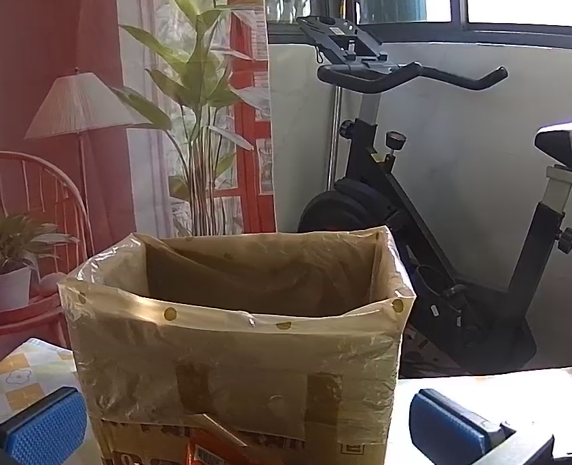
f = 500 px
Looking at this photo, what's the depth of the point at (x=332, y=292) in cm? No need to be exact. Answer in JSON.
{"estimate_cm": 57}

Estimate the camera's range to the point at (x=197, y=49). Use cm. No need to be exact. Answer in JSON.
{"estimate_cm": 108}

How far does the camera sit from the point at (x=444, y=57) in cm? No need to be exact. Answer in JSON.
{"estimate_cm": 138}

